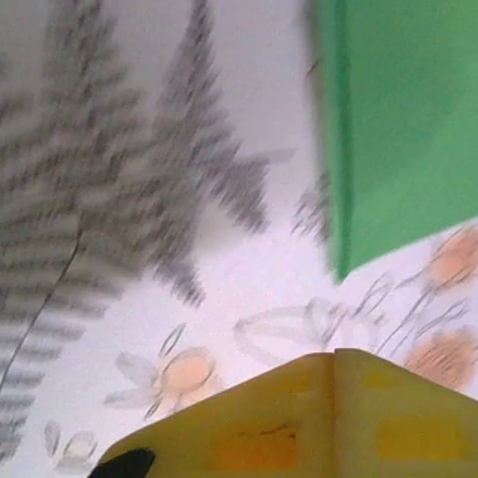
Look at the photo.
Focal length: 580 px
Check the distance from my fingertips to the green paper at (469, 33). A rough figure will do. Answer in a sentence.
The green paper is located 3in from the end effector's fingertips.

